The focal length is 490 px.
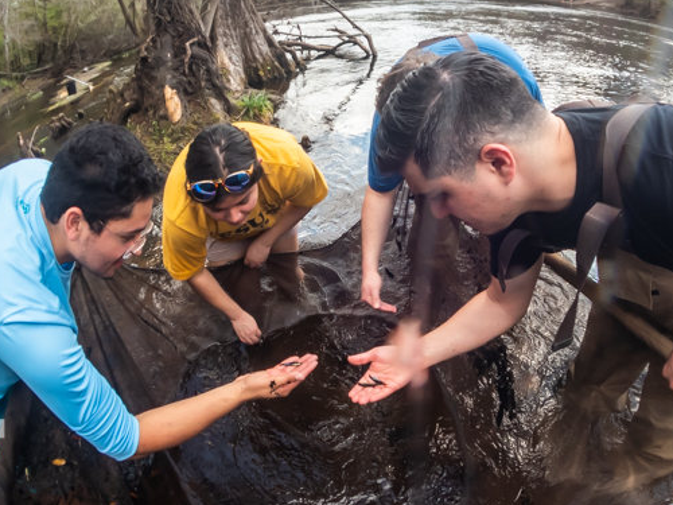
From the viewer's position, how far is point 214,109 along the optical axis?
25.0ft

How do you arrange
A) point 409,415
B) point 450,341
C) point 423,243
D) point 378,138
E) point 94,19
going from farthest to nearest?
1. point 94,19
2. point 423,243
3. point 409,415
4. point 450,341
5. point 378,138

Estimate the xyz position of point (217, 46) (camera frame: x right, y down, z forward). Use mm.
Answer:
(-2157, -3828, 9646)

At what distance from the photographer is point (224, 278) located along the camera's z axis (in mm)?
3431

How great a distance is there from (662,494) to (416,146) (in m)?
1.60

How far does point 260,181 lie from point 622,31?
58.8 ft

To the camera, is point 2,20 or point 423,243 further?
point 2,20

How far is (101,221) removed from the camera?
6.02 feet

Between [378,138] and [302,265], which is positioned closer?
[378,138]

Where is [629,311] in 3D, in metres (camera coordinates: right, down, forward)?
(1.25, 0.25, 1.95)

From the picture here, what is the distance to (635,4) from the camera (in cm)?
1918

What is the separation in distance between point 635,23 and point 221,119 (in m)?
17.4

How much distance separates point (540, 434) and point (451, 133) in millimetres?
1998

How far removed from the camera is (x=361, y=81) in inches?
455

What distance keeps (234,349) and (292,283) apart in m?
0.59

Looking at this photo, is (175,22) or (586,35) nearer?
(175,22)

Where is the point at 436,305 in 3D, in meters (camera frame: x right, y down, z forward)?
(0.65, 0.34, 3.10)

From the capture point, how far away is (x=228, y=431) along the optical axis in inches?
112

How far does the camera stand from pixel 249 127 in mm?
3261

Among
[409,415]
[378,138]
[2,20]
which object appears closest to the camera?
[378,138]

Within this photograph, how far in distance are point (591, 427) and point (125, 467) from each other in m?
2.25

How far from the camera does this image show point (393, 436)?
275 cm

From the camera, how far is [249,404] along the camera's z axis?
2.98 m
